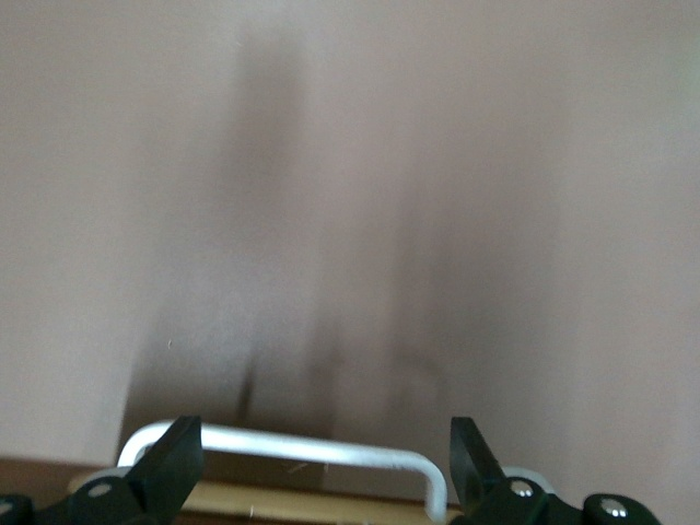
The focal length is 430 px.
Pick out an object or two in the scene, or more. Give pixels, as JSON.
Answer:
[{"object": "white handle", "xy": [286, 443]}]

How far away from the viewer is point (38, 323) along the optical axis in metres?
0.35

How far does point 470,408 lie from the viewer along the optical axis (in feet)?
1.24

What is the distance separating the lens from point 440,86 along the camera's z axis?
40.7 cm

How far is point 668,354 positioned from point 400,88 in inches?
14.24

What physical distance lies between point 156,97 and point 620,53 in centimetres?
45.9

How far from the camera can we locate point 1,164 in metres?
0.36

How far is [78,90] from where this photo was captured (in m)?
0.37

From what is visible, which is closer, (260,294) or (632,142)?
(260,294)

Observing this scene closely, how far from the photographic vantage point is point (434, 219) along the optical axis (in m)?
0.39

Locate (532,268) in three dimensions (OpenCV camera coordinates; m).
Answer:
(0.168, 0.001, 0.398)

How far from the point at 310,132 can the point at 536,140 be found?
8.66 inches

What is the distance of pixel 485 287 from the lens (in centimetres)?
39.2

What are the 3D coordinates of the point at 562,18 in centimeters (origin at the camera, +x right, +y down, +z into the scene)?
(21.3, -25.4, 42.8)

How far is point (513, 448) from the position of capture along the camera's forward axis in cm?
37.8

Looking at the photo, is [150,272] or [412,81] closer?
[150,272]

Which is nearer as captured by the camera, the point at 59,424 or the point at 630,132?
the point at 59,424

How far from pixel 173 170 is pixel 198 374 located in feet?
0.59
